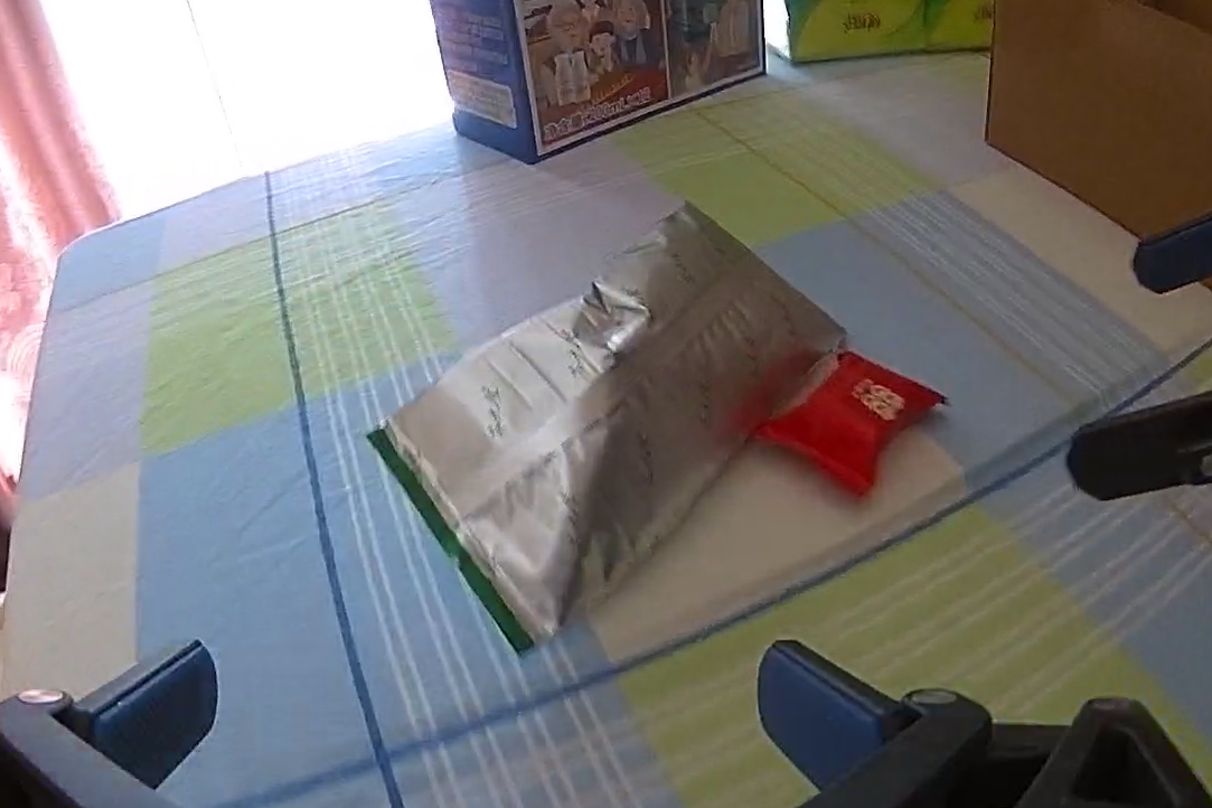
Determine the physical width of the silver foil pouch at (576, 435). 8.0 centimetres
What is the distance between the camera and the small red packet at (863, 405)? 26.8 centimetres
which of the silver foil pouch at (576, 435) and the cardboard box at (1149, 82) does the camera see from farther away the cardboard box
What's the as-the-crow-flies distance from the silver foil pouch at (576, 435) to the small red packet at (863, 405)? 10.4 centimetres
